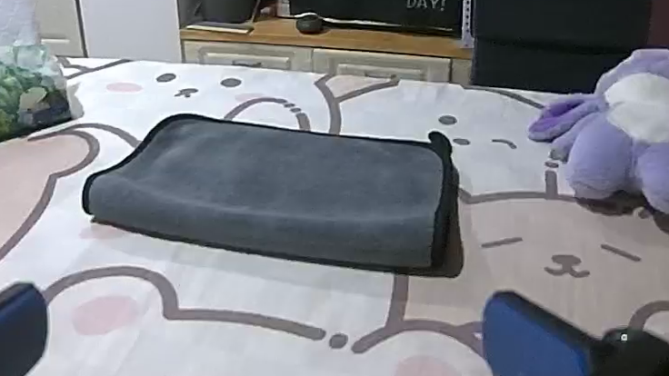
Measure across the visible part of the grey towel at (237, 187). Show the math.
Real size ≈ 30.8 cm
Edges: (91, 177), (453, 204)
Apparent size = √((453 - 91)² + (204 - 177)²) = 363 px
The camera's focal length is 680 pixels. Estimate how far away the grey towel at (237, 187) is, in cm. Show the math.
Depth = focal length · real size / apparent size = 680 · 30.8 / 363 = 57.7 cm
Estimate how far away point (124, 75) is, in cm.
87.1
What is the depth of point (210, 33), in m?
2.54
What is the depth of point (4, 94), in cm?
70.2
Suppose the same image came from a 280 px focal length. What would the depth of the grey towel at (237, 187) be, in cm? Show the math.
Depth = focal length · real size / apparent size = 280 · 30.8 / 363 = 23.8 cm
